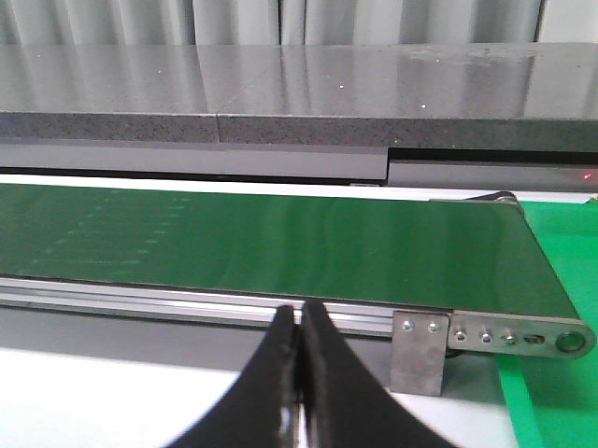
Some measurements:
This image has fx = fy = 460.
the spot at <125, 399> → the metal bracket located at <418, 351> length: 0.204 meters
the spot at <68, 360> → the spot at <579, 175> length: 0.597 meters
the spot at <485, 305> → the spot at <402, 413> length: 0.244 meters
the spot at <205, 343> → the spot at <354, 395> length: 0.315 meters
the metal bracket located at <418, 351> camera range: 0.300 meters
further back: the spot at <68, 360> or the spot at <354, 395>: the spot at <68, 360>
